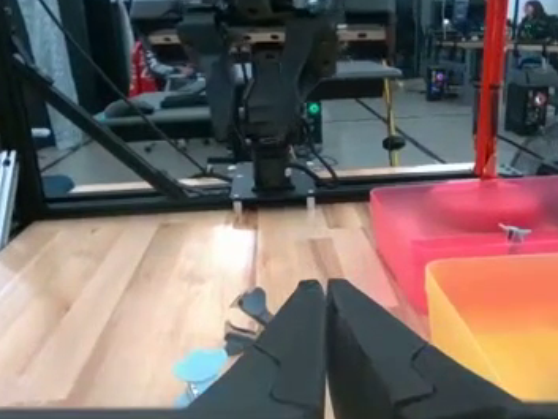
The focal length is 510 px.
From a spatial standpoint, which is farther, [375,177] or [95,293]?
[375,177]

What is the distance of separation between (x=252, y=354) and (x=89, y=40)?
553.5 centimetres

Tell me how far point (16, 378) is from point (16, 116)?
0.434 meters

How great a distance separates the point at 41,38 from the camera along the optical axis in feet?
14.056

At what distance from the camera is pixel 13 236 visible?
27.80 inches

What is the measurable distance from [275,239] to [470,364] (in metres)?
0.359

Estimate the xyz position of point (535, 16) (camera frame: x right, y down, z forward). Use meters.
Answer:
(2.212, -1.665, 4.402)

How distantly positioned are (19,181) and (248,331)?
0.476 meters

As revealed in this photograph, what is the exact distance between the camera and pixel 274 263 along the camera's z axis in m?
0.578

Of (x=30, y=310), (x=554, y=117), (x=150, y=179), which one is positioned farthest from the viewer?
(x=554, y=117)

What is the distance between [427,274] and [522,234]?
0.185 meters

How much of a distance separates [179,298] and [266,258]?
0.398ft

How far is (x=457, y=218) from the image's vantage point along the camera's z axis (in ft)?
2.095

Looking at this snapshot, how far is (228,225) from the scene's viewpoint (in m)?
0.700

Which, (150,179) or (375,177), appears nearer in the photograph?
(150,179)

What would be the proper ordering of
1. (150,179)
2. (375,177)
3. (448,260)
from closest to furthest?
(448,260)
(150,179)
(375,177)

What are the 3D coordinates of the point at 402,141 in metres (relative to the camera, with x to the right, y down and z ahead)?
(0.331, -0.182, 1.374)

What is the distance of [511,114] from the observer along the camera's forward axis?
4.011 m

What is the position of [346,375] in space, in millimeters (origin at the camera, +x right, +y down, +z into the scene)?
(11, 27, 83)

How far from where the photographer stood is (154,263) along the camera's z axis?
59.4cm

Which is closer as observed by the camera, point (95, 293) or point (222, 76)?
point (222, 76)

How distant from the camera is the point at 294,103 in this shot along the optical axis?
0.343 meters

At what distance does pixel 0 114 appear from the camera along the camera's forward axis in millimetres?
703
